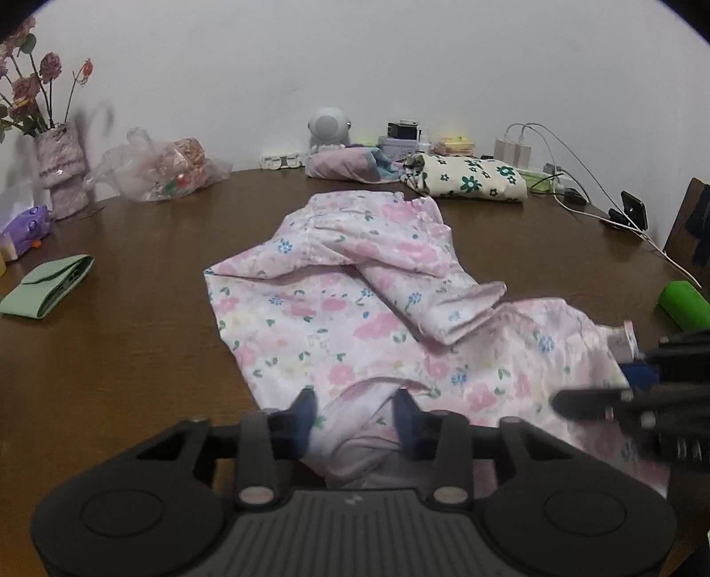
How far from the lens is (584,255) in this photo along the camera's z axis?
0.340 m

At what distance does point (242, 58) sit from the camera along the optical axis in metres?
0.511

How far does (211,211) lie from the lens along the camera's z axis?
0.432 m

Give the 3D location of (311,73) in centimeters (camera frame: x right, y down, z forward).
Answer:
(-9.5, -51.9, 55.4)

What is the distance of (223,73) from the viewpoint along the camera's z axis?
0.524 meters

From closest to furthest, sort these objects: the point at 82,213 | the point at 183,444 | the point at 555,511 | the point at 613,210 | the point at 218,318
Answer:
the point at 555,511 → the point at 183,444 → the point at 218,318 → the point at 613,210 → the point at 82,213

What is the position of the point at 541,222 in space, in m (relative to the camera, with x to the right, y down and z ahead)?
(0.270, -0.141, 0.416)

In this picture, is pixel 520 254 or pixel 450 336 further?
pixel 520 254

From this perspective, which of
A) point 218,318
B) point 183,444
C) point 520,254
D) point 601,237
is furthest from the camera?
point 601,237

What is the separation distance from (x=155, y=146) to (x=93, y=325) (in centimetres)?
41.4

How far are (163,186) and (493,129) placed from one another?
72.8cm

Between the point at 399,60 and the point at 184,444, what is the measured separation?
0.766 meters

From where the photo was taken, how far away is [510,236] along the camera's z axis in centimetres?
36.6

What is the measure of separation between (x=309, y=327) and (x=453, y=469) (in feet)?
0.441

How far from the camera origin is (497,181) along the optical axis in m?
0.449

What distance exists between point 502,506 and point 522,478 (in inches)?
0.41

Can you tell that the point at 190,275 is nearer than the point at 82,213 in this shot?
Yes

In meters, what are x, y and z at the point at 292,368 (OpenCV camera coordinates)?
(-0.034, 0.026, 0.169)

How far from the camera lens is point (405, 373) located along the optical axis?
0.544 feet

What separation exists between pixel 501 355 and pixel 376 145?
0.615 m

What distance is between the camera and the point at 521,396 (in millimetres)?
154

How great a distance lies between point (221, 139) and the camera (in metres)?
0.618

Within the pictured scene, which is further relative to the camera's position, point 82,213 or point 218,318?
point 82,213
